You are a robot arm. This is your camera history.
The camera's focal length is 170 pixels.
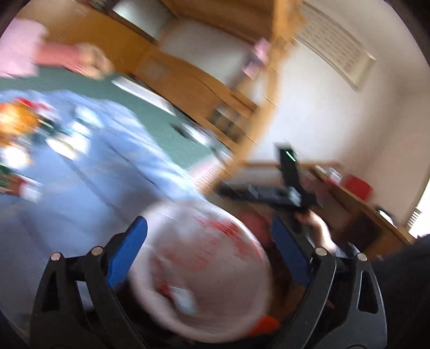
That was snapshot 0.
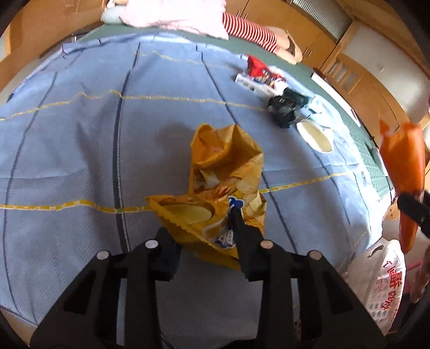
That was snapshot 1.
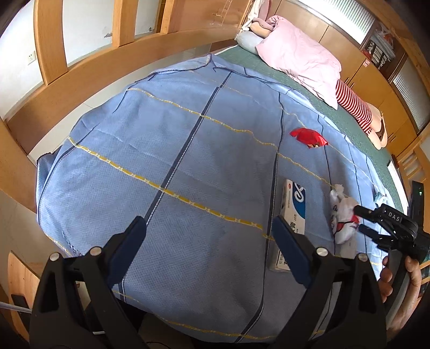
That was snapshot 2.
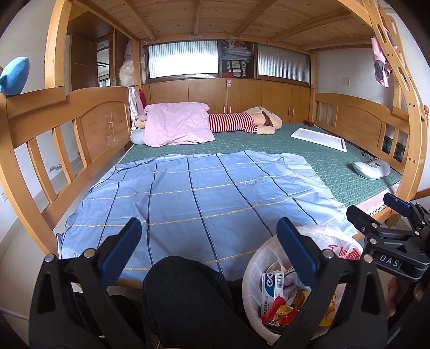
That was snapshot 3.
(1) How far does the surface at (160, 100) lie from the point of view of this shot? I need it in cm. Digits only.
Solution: 149.3
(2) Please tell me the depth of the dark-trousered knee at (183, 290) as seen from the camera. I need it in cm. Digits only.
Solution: 19.8
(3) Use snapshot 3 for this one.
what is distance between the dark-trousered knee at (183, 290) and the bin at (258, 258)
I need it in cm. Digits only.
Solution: 16.7
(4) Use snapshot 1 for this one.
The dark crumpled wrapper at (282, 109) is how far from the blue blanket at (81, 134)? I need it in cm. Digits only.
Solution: 30.3
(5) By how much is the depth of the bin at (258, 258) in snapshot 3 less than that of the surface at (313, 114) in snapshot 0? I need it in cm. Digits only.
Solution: 97.2
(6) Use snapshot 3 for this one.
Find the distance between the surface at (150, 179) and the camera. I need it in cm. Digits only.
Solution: 68.4
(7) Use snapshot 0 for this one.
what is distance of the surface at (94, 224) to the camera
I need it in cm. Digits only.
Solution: 21.9
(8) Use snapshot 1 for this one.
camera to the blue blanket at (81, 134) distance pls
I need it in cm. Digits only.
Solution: 14.2
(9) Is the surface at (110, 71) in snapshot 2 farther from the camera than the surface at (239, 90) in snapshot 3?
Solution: no
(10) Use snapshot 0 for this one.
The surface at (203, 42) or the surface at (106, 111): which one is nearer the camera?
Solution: surface at (106, 111)
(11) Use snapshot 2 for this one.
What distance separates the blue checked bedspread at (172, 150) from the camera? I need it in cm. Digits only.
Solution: 23.0
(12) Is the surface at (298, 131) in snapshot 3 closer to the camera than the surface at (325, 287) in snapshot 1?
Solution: no
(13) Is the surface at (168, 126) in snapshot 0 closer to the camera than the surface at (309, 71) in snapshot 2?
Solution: no
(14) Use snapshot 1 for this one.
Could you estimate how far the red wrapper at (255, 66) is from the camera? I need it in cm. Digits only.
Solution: 28.2
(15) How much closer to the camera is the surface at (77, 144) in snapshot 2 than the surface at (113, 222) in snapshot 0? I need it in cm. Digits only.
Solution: 5.8
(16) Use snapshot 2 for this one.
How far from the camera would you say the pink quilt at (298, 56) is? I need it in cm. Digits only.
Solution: 54.4
